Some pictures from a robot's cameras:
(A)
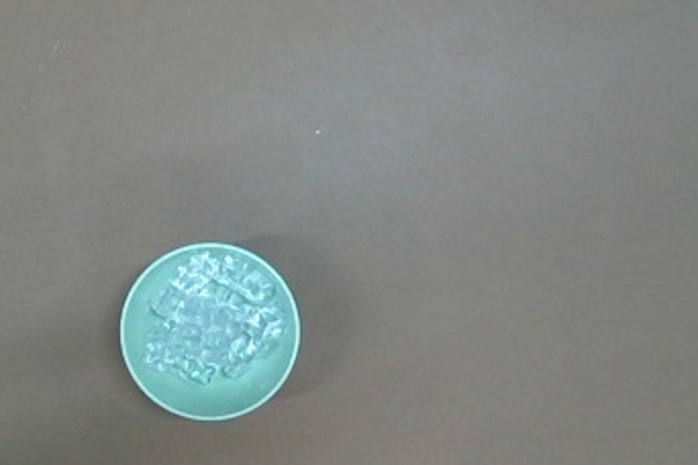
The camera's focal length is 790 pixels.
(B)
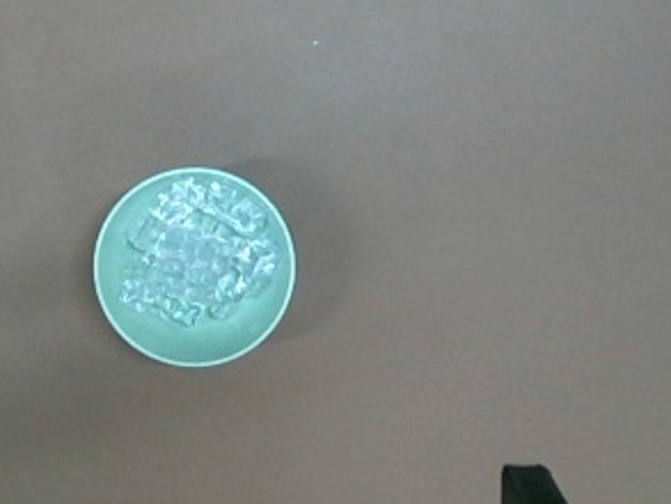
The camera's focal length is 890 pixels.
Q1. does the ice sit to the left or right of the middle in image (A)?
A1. left

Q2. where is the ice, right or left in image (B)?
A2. left

